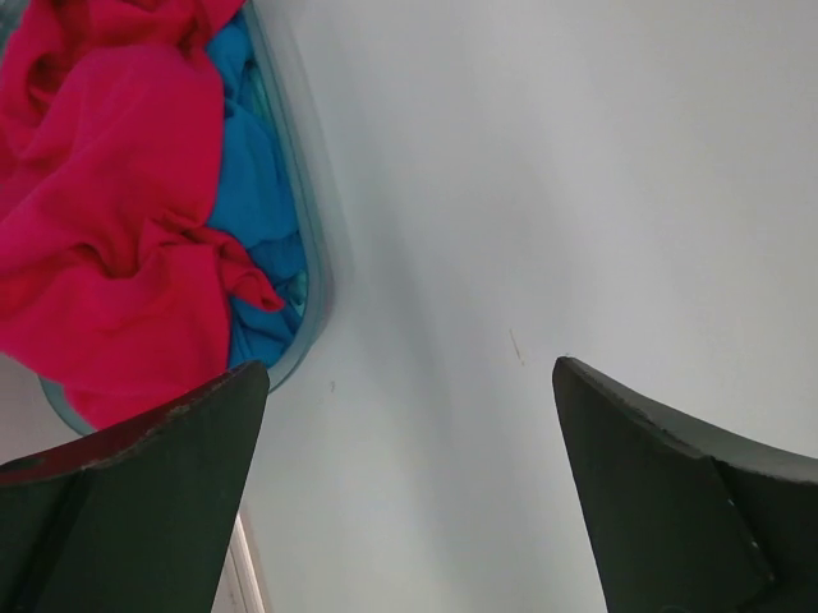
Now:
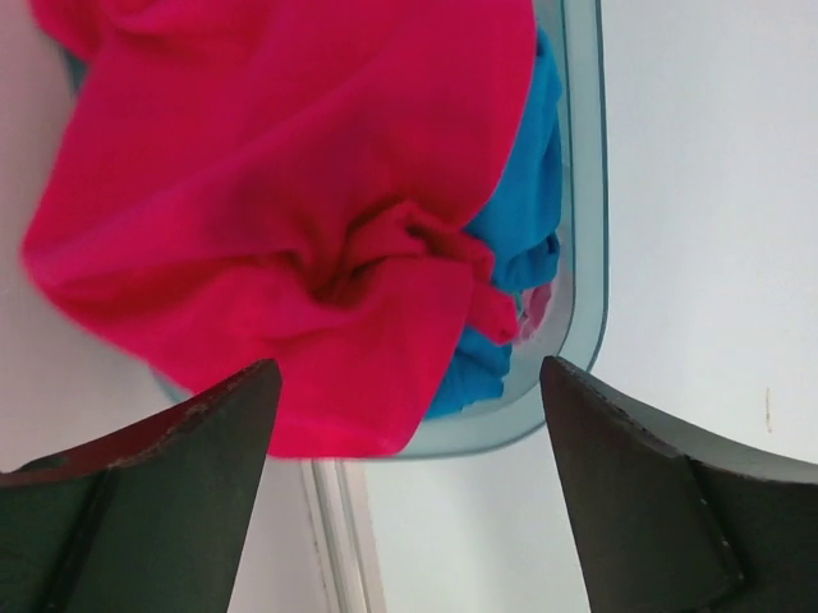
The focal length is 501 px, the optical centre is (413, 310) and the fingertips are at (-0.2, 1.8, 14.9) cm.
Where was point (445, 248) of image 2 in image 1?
[199, 239]
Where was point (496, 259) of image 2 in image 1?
[242, 246]
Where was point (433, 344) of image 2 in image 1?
[206, 309]
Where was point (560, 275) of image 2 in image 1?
[311, 264]
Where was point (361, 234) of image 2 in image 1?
[141, 235]
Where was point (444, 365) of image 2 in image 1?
[223, 329]
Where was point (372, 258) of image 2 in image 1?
[149, 249]
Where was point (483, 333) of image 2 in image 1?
[247, 302]
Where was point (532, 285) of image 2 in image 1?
[290, 270]
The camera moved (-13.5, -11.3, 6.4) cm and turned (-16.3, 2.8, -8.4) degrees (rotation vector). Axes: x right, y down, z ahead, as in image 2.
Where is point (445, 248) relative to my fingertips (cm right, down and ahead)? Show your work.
In image 1: (199, 239)
Lens distortion: small
Without the rotation = (199, 239) rotated by (16.3, -2.8, 8.4) degrees = (172, 42)
Parallax in x = 172 - 445 = -273 px
Pixels from centre = 172 - 413 = -241 px
Depth = (focal length × move right - pixels from centre × move ahead) / parallax = (501 × (-13.5) - (-241) × 6.4) / (-273) = (-6763.5 - (-1542.4)) / (-273) = -5221.1 / (-273) = 19.1 cm
Right of the camera = (x - centre x) × depth / focal length = (445 - 413) × 19.1 / 501 = 1.2 cm
Down from the camera = (y - centre y) × depth / focal length = (248 - 310) × 19.1 / 501 = -2.4 cm
Offset = (right, down, depth) - fingertips = (1.2, -2.4, 19.1) - (-0.2, 1.8, 14.9) = (1.4, -4.2, 4.2) cm
Between the fingers? no
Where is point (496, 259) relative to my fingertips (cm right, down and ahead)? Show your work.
In image 1: (242, 246)
Lens distortion: small
Without the rotation = (242, 246) rotated by (16.3, -2.8, 8.4) degrees = (221, 59)
Parallax in x = 221 - 496 = -275 px
Pixels from centre = 221 - 413 = -192 px
Depth = (focal length × move right - pixels from centre × move ahead) / parallax = (501 × (-13.5) - (-192) × 6.4) / (-275) = (-6763.5 - (-1228.8)) / (-275) = -5534.7 / (-275) = 20.1 cm
Right of the camera = (x - centre x) × depth / focal length = (496 - 413) × 20.1 / 501 = 3.3 cm
Down from the camera = (y - centre y) × depth / focal length = (259 - 310) × 20.1 / 501 = -2.0 cm
Offset = (right, down, depth) - fingertips = (3.3, -2.0, 20.1) - (-0.2, 1.8, 14.9) = (3.5, -3.8, 5.2) cm
Between the fingers? no
